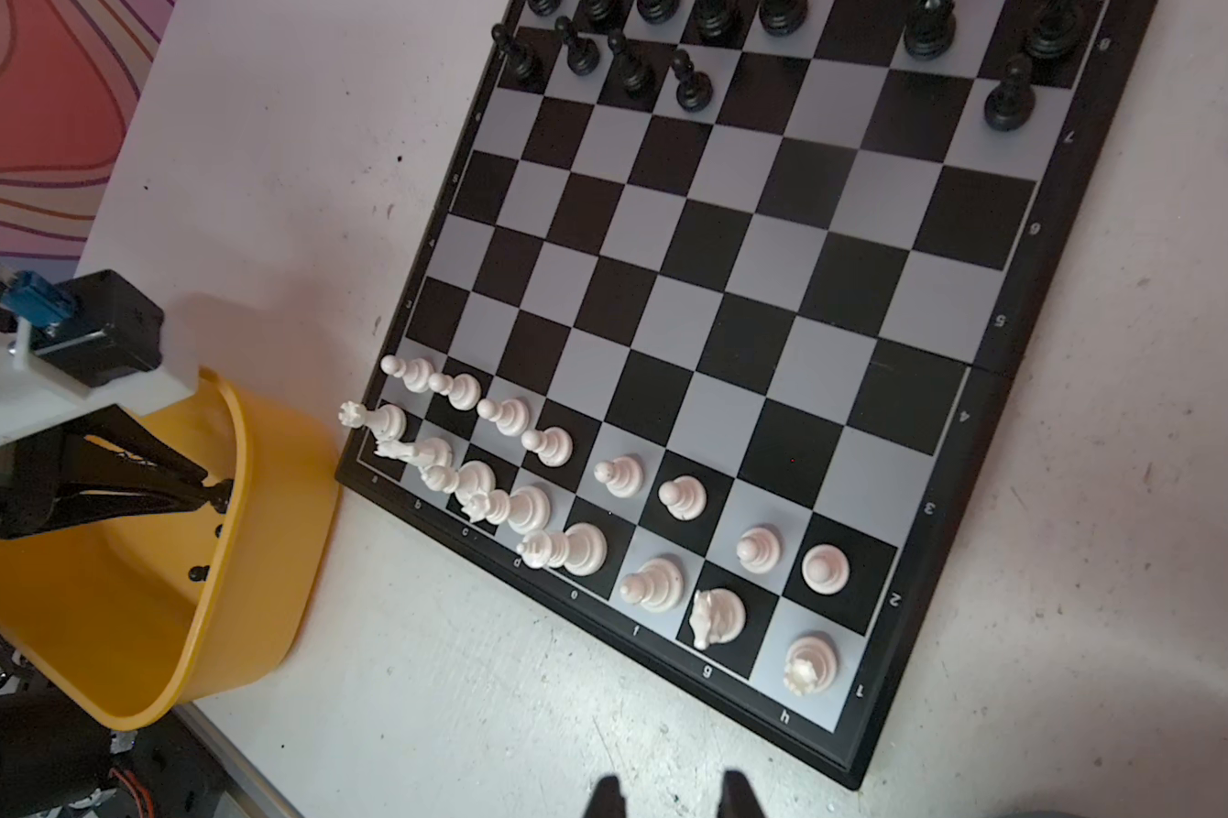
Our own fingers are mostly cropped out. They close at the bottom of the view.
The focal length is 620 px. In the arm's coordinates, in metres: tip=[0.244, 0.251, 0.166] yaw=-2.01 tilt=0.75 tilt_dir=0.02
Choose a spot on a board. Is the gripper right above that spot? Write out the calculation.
Board: at (747, 288)
Going straight down, the gripper lands at: (791, 690)
Error right in the picture ≈ -0.015 m
Error up in the picture ≈ 0.141 m
Picture right, in the arm's axes = (cos(yaw), sin(yaw)) = (cos(-2.01), sin(-2.01)) = (-0.425, -0.905)
Picture up, in the arm's axes = (-sin(yaw), cos(yaw)) = (0.905, -0.425)
Move = error right × picture right + error up × picture up = -0.015 × (-0.425, -0.905) + 0.141 × (0.905, -0.425) = (0.134, -0.046) m
Target = tip + move = (0.244, 0.251) + (0.134, -0.046) = (0.378, 0.205) m
Length of the move = √(0.134² + (-0.046)²) = 0.142 m
Lined up (within 0.02 m)? 0.142 ≥ 0.02, so no
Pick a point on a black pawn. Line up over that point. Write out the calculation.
Black pawn: at (692, 81)
Going straight down, the gripper lands at: (791, 690)
Error right in the picture ≈ -0.033 m
Error up in the picture ≈ 0.226 m
Picture right, in the arm's axes = (cos(yaw), sin(yaw)) = (cos(-2.01), sin(-2.01)) = (-0.425, -0.905)
Picture up, in the arm's axes = (-sin(yaw), cos(yaw)) = (0.905, -0.425)
Move = error right × picture right + error up × picture up = -0.033 × (-0.425, -0.905) + 0.226 × (0.905, -0.425) = (0.219, -0.066) m
Target = tip + move = (0.244, 0.251) + (0.219, -0.066) = (0.463, 0.185) m
Length of the move = √(0.219² + (-0.066)²) = 0.229 m
Lined up to begin with (within 0.02 m)? 0.229 ≥ 0.02, so no
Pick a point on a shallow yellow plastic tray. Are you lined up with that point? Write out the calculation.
Shallow yellow plastic tray: at (142, 638)
Going straight down, the gripper lands at: (791, 690)
Error right in the picture ≈ -0.377 m
Error up in the picture ≈ 0.004 m
Picture right, in the arm's axes = (cos(yaw), sin(yaw)) = (cos(-2.01), sin(-2.01)) = (-0.425, -0.905)
Picture up, in the arm's axes = (-sin(yaw), cos(yaw)) = (0.905, -0.425)
Move = error right × picture right + error up × picture up = -0.377 × (-0.425, -0.905) + 0.004 × (0.905, -0.425) = (0.164, 0.339) m
Target = tip + move = (0.244, 0.251) + (0.164, 0.339) = (0.408, 0.590) m
Length of the move = √(0.164² + 0.339²) = 0.377 m
Lined up (within 0.02 m)? 0.377 ≥ 0.02, so no
